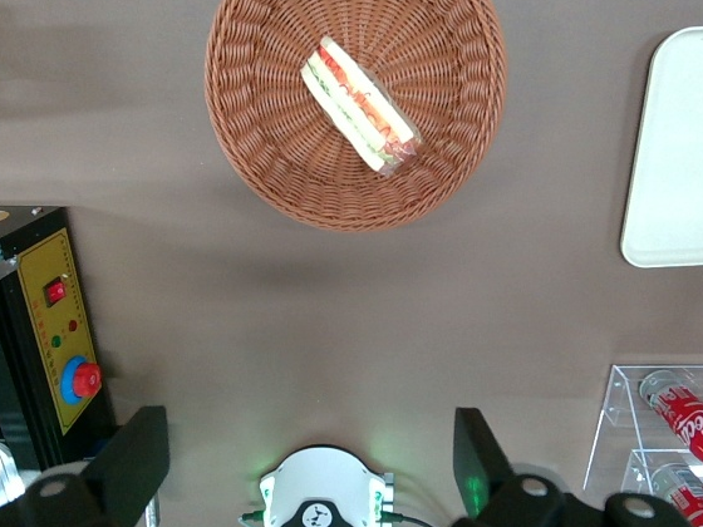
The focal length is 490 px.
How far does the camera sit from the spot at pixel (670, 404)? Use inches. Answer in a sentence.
Seen from the camera, the spot at pixel (670, 404) lies at a depth of 23.8 in.
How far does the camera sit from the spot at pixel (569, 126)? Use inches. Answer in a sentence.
Seen from the camera, the spot at pixel (569, 126) lies at a depth of 21.1 in.
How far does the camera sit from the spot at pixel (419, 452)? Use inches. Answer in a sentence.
Seen from the camera, the spot at pixel (419, 452) lies at a depth of 28.4 in.
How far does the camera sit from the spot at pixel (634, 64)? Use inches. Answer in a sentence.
Seen from the camera, the spot at pixel (634, 64) lies at a depth of 20.1 in.
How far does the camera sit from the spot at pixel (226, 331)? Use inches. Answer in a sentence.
Seen from the camera, the spot at pixel (226, 331) lies at a depth of 25.4 in.
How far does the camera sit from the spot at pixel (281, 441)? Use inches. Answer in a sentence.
Seen from the camera, the spot at pixel (281, 441) lies at a depth of 28.2 in.
